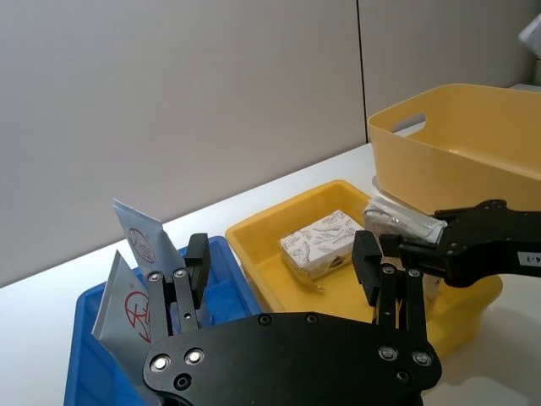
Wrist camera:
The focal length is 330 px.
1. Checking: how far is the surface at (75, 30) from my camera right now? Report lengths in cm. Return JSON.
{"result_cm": 40.7}
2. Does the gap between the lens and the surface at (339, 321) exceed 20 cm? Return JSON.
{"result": false}
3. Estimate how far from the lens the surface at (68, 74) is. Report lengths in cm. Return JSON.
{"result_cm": 42.3}
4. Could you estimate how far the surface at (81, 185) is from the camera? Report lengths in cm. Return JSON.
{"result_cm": 49.6}
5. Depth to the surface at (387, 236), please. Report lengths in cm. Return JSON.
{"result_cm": 26.5}
